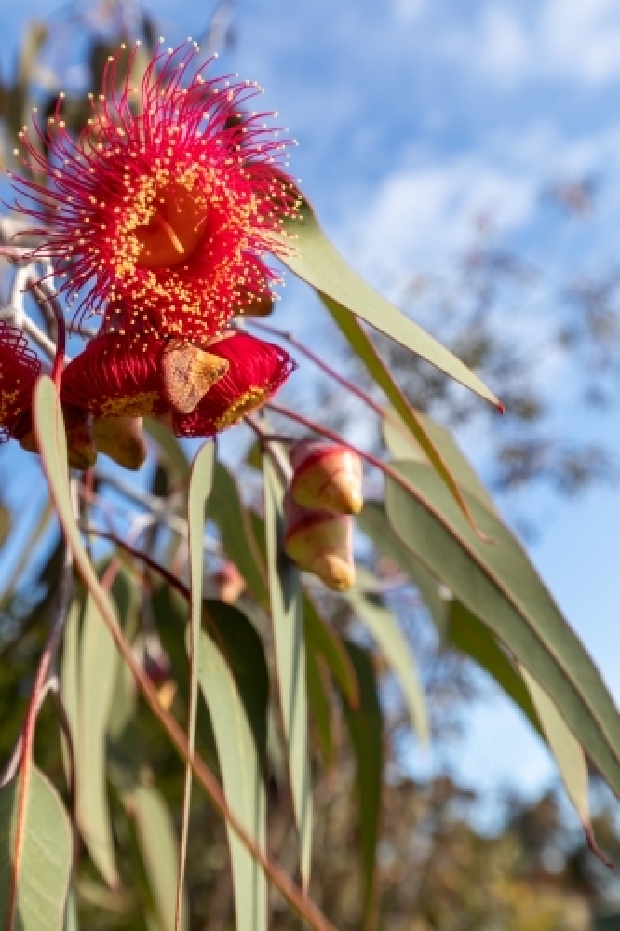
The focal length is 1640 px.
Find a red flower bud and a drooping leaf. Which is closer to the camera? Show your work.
Red flower bud: at (237, 384), depth ≈ 32.5 cm
Drooping leaf: at (289, 661), depth ≈ 38.4 cm
Compare the depths: 32.5 < 38.4
Answer: red flower bud
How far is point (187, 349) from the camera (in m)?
0.31
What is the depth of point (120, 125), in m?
0.33
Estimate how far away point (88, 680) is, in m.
0.47
